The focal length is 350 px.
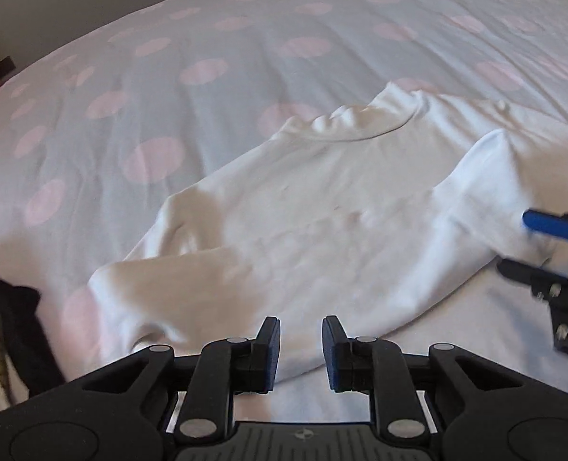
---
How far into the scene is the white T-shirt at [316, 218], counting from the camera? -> about 29.0 cm
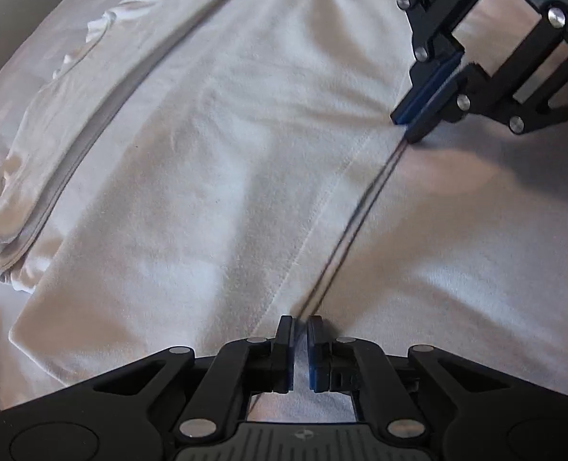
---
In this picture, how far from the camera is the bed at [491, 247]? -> about 14.0 cm
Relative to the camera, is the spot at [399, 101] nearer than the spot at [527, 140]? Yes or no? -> no
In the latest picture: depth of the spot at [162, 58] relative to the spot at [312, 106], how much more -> about 9.3 cm
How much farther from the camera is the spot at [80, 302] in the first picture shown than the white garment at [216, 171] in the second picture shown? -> 7.8 cm
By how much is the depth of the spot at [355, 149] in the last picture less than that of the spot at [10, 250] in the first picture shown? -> 14.6 cm
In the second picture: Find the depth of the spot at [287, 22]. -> about 24.9 cm
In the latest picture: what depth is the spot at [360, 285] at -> about 15.4 cm
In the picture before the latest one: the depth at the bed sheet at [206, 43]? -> about 52.8 cm
